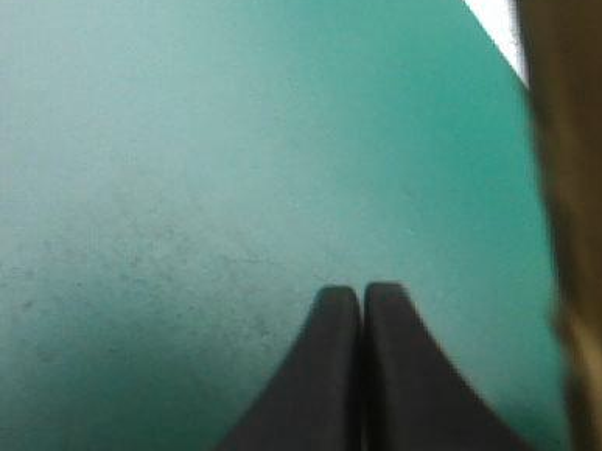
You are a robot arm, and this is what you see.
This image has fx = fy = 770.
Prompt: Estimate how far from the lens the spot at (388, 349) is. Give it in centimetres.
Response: 9.6 cm

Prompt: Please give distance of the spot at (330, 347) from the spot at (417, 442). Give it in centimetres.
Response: 2.3 cm

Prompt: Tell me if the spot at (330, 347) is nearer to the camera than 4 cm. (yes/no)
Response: no

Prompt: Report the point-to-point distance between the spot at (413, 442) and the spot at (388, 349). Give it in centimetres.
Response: 2.0 cm

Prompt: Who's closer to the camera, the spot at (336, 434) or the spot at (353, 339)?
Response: the spot at (336, 434)

